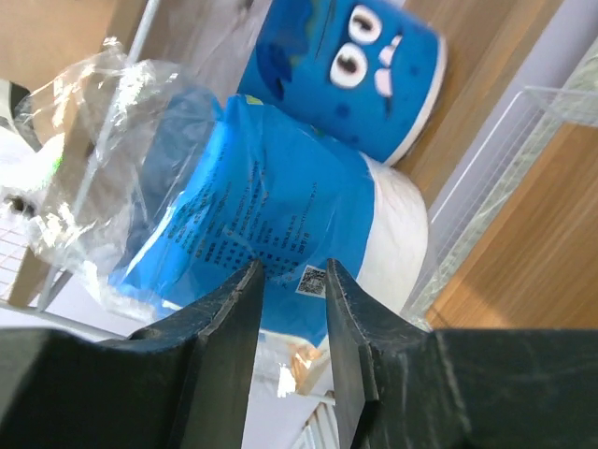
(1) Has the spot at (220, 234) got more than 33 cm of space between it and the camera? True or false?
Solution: false
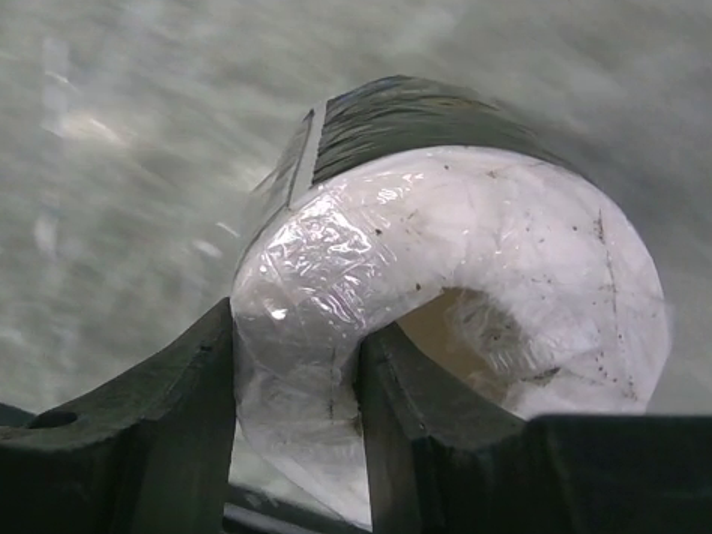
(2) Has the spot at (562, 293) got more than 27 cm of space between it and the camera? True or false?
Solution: false
